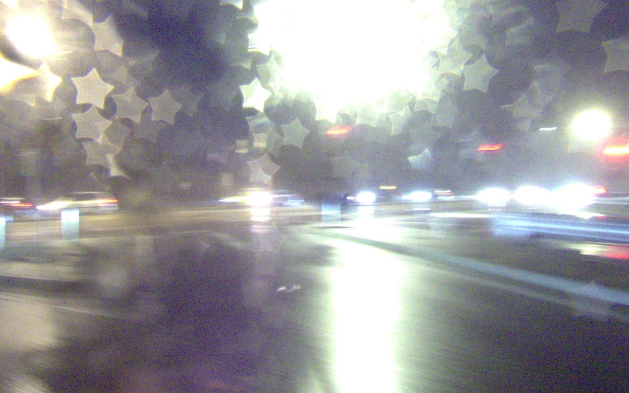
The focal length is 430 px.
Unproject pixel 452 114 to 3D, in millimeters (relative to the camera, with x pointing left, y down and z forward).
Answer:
(-6903, -4009, 22125)

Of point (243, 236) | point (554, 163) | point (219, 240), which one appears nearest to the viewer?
point (219, 240)

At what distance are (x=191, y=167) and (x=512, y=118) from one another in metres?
37.7

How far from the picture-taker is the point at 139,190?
48.0 meters

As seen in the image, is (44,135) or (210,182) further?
(210,182)

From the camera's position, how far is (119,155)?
4784cm

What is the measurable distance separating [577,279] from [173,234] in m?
13.0

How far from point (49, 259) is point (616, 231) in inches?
380

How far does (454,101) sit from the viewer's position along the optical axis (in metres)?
22.0

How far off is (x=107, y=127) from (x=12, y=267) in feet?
146

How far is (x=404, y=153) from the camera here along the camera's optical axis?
6993cm

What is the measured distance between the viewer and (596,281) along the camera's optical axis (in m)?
5.80

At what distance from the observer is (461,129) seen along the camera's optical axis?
72.7 ft

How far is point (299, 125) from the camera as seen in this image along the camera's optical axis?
57.1m

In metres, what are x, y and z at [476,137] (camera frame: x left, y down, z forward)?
(-7.95, -2.84, 21.76)

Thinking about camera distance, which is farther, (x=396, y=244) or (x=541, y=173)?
(x=541, y=173)

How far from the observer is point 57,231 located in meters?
17.2

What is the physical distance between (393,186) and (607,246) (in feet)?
204

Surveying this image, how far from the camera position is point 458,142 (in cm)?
2217

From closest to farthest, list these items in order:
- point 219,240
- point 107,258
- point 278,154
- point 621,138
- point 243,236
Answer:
point 107,258, point 219,240, point 243,236, point 621,138, point 278,154

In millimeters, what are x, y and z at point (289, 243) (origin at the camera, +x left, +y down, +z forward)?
(682, 1250, 11741)

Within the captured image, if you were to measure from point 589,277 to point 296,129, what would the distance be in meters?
52.0

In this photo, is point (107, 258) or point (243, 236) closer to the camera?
point (107, 258)
